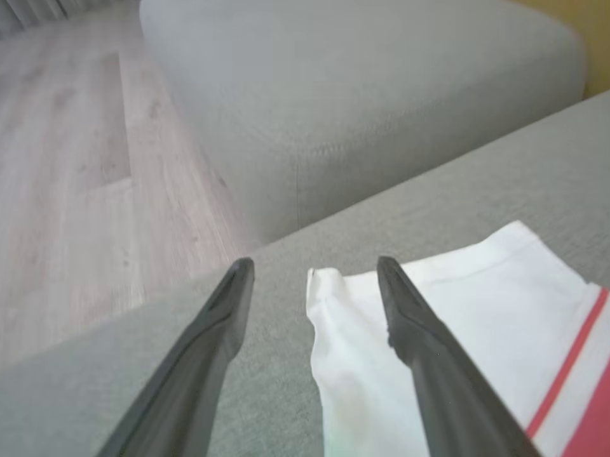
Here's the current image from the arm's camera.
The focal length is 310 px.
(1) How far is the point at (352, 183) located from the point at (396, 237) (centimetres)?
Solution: 17.3
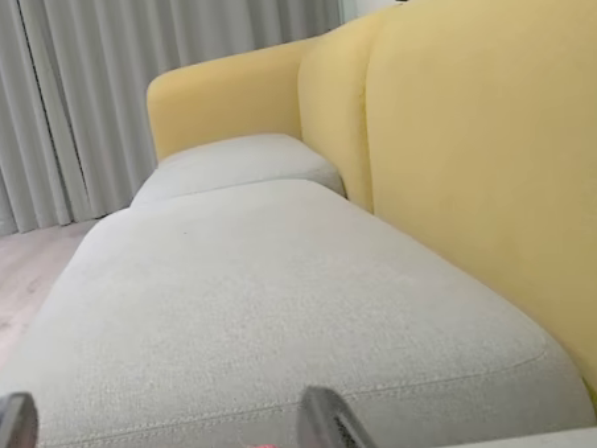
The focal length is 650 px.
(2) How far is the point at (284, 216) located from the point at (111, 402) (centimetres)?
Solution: 59.7
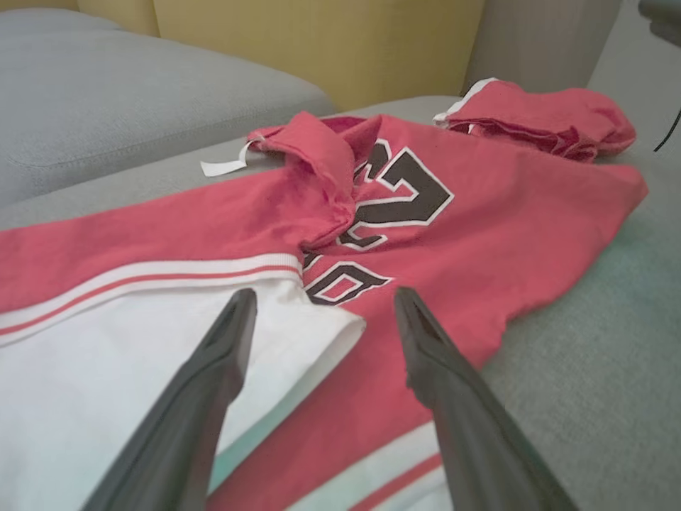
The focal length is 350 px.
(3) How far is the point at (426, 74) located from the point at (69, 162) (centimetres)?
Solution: 64.2
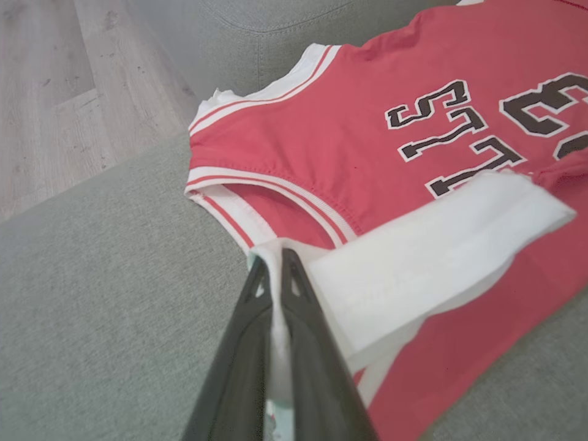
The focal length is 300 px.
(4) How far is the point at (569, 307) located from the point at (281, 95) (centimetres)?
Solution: 23.2
